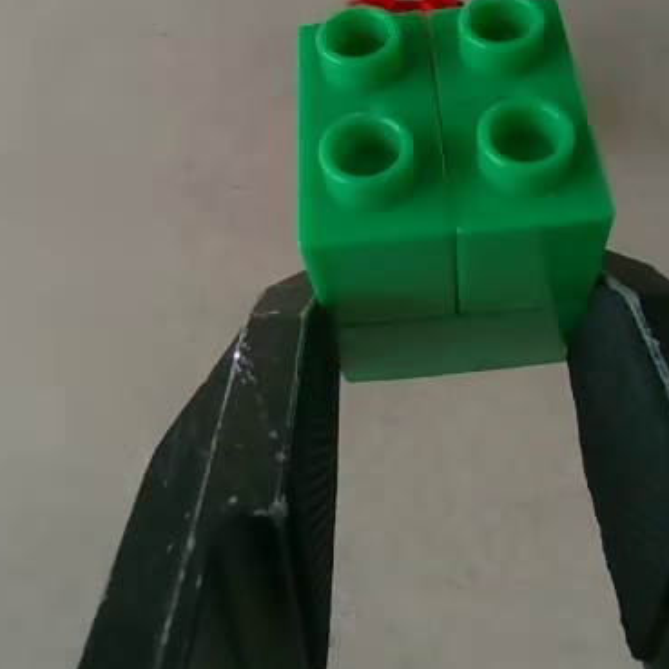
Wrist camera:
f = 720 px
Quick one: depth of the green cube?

~80 mm

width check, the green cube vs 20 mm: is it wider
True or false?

true

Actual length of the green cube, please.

~51 mm

